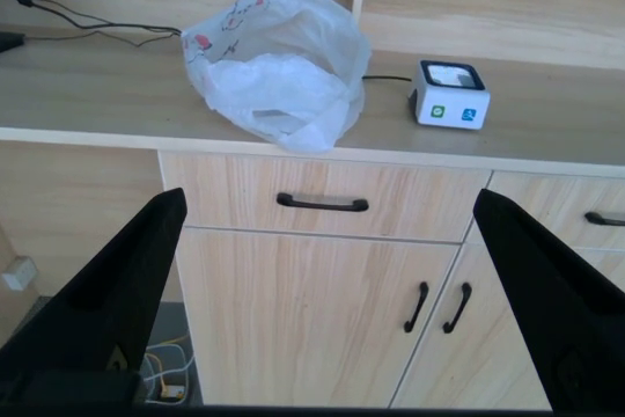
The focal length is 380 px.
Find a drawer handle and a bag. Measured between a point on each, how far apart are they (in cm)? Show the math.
Drawer handle: pixel (358, 206), depth: about 54.2 cm
Bag: pixel (276, 94), depth: about 44.2 cm
Offset in the image plane: about 16.6 cm
Depth offset = 54.2 - 44.2 = 10.0 cm
Total distance = sqrt(offset in the image plane^2 + depth offset^2) = sqrt(16.6^2 + 10.0^2) = 19.4 cm
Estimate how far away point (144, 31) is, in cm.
84.7
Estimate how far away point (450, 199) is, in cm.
54.7
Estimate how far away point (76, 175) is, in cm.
108.6
